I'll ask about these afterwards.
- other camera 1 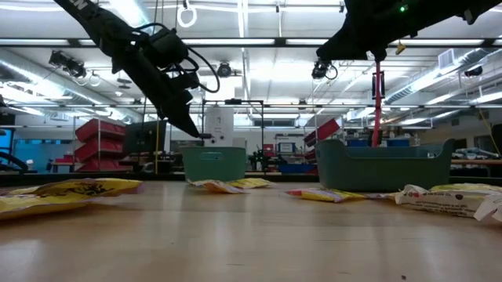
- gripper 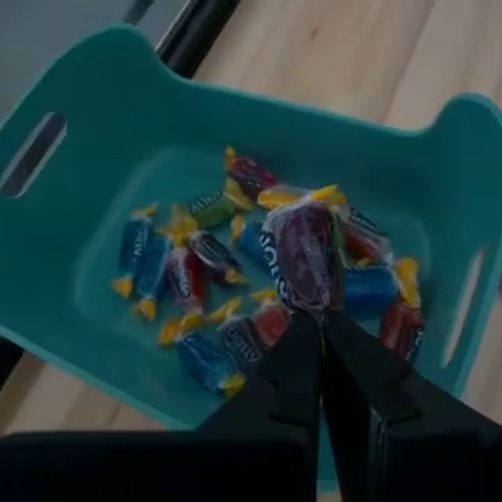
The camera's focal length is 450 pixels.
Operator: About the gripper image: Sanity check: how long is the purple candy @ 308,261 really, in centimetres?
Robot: The estimate for the length of the purple candy @ 308,261 is 2.7 centimeters.
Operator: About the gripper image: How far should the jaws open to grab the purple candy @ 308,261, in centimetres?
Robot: In reality, the purple candy @ 308,261 is 1.7 centimeters wide.
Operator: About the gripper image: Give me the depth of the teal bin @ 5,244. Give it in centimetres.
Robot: By my estimate, the teal bin @ 5,244 is 20.1 centimeters from the camera.
